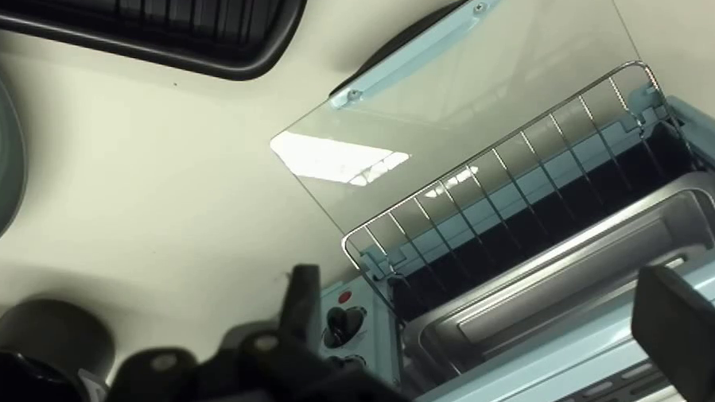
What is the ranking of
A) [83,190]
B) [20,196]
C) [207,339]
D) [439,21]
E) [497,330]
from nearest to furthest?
1. [439,21]
2. [497,330]
3. [20,196]
4. [83,190]
5. [207,339]

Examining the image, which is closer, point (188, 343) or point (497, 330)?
point (497, 330)

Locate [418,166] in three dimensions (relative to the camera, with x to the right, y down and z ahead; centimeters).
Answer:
(5.0, -2.8, 48.0)

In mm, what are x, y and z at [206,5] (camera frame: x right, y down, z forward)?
(-108, -141, 422)

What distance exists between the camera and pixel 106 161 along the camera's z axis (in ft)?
1.57

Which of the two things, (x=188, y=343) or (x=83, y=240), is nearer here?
(x=83, y=240)

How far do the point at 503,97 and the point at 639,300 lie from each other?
31.8cm

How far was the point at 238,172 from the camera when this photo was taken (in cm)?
48.4

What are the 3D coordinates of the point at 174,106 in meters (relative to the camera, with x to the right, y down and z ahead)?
(-0.143, -0.074, 0.458)

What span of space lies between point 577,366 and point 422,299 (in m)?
0.18

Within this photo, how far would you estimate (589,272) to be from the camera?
392 millimetres

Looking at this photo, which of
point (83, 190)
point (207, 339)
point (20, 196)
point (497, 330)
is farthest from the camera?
point (207, 339)

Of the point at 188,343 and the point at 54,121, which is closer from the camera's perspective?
the point at 54,121

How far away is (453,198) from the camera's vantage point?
1.613 feet

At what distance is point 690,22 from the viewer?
1.392 feet

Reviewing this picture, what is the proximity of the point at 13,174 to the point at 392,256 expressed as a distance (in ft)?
1.00

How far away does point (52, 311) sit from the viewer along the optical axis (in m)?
0.52

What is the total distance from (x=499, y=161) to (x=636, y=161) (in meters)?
0.10

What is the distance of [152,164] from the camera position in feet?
1.58

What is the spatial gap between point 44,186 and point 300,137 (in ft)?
0.72

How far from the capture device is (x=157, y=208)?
0.50 m

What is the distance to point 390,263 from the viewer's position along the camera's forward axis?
0.47 meters

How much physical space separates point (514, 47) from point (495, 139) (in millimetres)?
74
